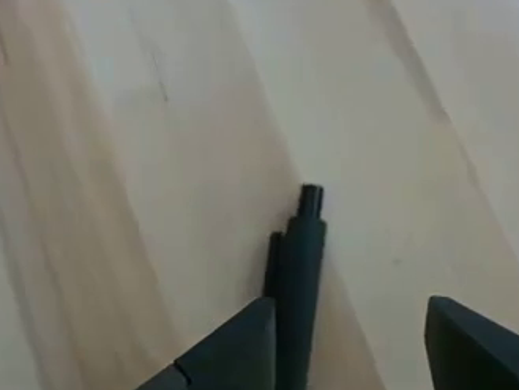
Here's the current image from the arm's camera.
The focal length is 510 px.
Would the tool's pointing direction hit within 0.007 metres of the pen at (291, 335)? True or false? false
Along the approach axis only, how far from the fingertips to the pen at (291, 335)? The pen at (291, 335): 0.9 centimetres.
